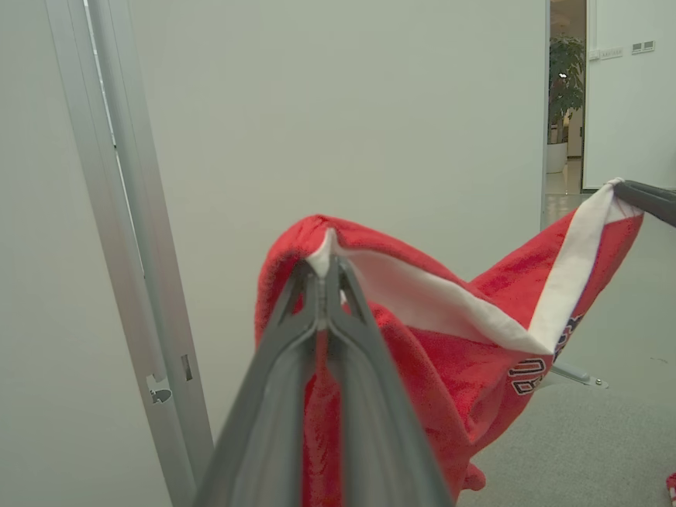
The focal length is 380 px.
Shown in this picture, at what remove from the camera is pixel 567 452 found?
456 mm

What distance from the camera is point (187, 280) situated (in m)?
0.45

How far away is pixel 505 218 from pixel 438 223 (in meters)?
0.26

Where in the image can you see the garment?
(432,353)

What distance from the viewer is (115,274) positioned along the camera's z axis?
15.03 inches

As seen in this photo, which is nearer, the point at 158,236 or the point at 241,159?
the point at 158,236

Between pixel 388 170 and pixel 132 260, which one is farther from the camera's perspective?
pixel 388 170

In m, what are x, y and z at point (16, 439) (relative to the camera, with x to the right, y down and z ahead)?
(-0.312, 0.182, 0.335)

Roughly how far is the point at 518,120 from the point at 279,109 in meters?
0.65

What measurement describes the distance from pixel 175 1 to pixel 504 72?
715 millimetres

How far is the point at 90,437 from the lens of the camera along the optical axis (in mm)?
381

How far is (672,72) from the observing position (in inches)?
117.48

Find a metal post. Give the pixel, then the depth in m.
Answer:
(122,213), 0.380 m

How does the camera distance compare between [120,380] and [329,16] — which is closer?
[120,380]

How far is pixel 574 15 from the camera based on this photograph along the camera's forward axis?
3.48 m

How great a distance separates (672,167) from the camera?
3.13 m

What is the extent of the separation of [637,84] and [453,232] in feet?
11.55

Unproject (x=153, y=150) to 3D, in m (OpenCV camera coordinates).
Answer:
(-0.203, -0.114, 0.398)

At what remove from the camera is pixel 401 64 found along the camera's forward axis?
0.64 metres
